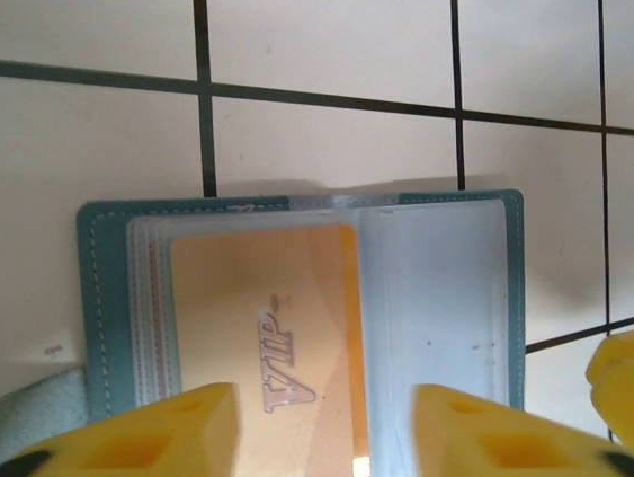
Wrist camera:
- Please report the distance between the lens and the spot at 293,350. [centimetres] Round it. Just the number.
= 13
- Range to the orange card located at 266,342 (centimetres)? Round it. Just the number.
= 13
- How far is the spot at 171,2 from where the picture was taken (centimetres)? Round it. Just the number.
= 12
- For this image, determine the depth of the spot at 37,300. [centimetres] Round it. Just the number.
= 11
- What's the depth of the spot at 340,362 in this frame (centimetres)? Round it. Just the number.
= 14
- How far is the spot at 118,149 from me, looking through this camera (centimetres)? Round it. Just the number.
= 12
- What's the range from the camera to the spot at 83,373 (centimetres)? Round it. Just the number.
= 11
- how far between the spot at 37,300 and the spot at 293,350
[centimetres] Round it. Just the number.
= 7
